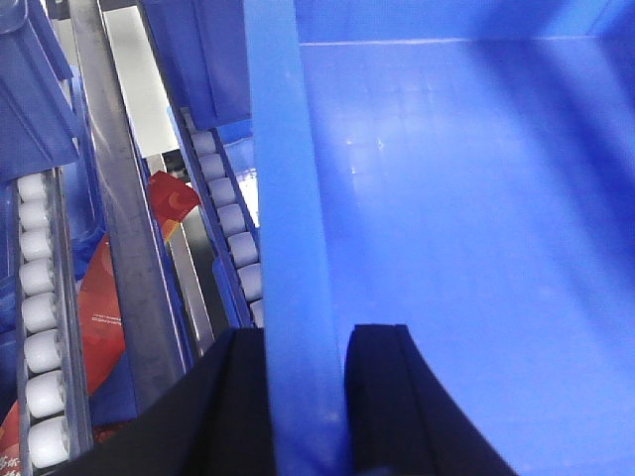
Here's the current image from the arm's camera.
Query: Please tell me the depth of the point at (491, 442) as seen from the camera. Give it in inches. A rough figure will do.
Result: In camera coordinates, the point at (491, 442) has a depth of 10 inches.
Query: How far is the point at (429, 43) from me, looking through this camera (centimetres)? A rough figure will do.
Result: In this image, the depth of the point at (429, 43) is roughly 35 centimetres.
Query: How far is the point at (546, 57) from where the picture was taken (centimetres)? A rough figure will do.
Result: The distance between the lens and the point at (546, 57) is 36 centimetres.
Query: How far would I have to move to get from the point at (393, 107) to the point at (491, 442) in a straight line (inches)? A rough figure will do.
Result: A straight line from the point at (393, 107) to the point at (491, 442) would be 8 inches long.
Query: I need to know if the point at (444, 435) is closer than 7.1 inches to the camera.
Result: Yes
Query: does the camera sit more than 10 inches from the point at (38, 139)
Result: Yes
